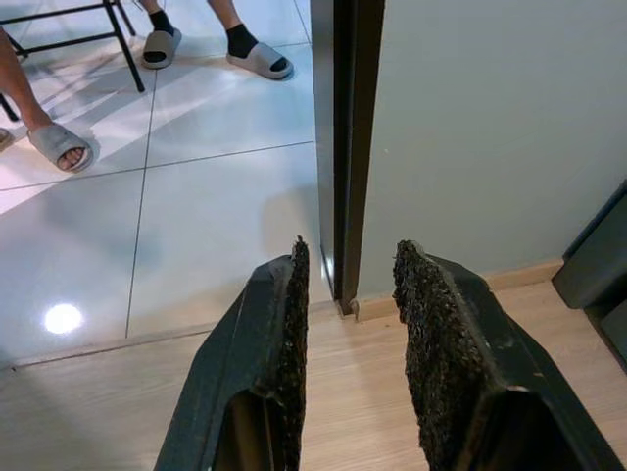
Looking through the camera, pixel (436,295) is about 7.7 cm away.
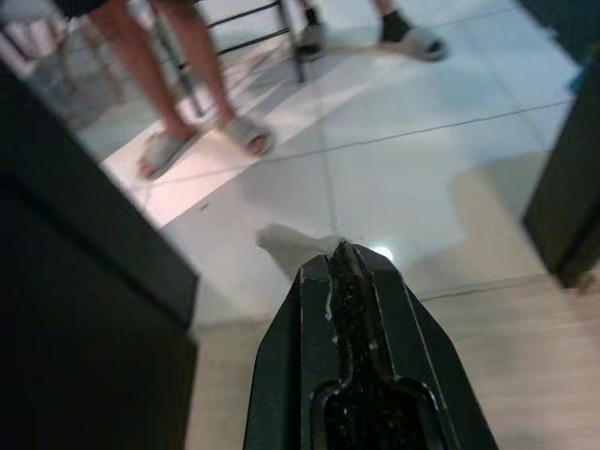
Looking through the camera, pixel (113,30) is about 91.8 cm away.
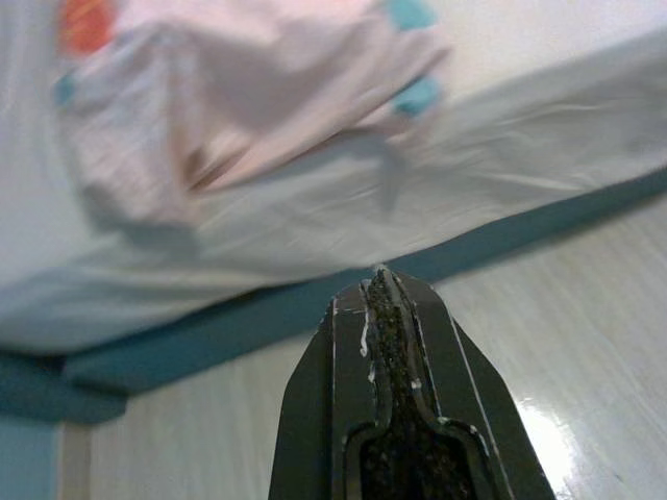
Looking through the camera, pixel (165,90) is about 34.4 cm away.
